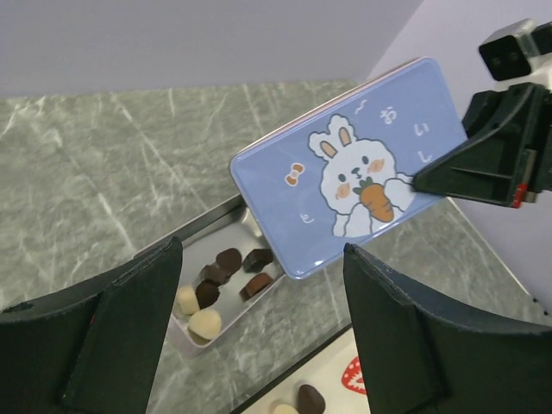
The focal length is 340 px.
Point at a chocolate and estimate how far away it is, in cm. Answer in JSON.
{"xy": [261, 280], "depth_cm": 40.1}
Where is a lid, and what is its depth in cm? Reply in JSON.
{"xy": [323, 183], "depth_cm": 27.2}
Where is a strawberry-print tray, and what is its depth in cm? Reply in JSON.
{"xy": [332, 371], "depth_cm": 39.9}
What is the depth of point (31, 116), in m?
0.42
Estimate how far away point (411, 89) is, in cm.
27.0
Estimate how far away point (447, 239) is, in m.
0.65
